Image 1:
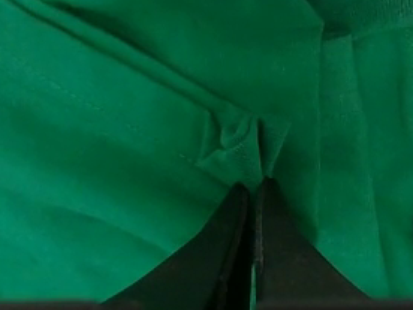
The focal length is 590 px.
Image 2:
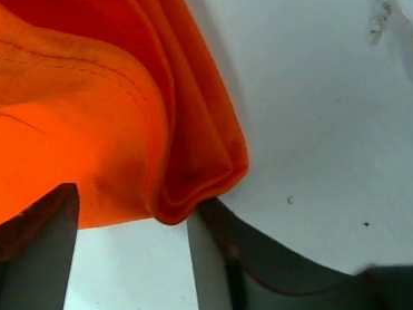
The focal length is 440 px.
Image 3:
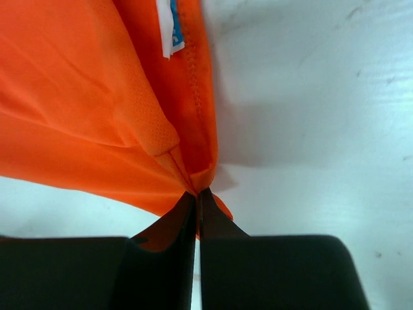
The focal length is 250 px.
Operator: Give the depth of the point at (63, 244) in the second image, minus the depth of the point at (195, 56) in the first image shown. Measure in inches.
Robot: -1.6 inches
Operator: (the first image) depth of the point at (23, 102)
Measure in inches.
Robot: 7.5 inches
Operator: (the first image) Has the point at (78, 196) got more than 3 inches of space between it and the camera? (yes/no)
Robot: yes
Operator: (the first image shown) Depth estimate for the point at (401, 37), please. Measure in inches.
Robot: 6.0 inches
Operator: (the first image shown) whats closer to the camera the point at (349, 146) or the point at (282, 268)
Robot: the point at (282, 268)
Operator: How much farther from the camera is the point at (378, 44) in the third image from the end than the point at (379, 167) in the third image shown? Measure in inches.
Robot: 1.2 inches
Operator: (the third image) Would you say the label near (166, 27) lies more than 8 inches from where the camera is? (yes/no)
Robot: no
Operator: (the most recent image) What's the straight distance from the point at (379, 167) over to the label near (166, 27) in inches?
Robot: 4.8 inches
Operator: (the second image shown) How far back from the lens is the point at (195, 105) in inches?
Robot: 4.8 inches
